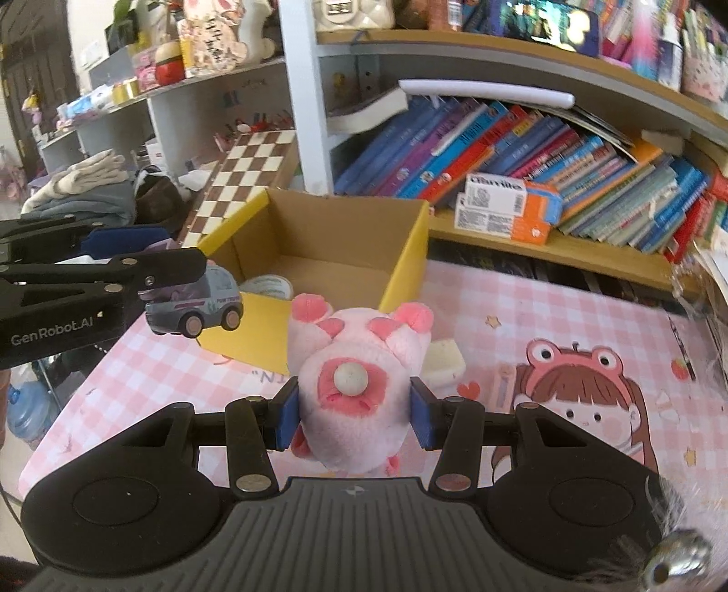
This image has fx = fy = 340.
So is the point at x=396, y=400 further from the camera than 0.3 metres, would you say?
No.
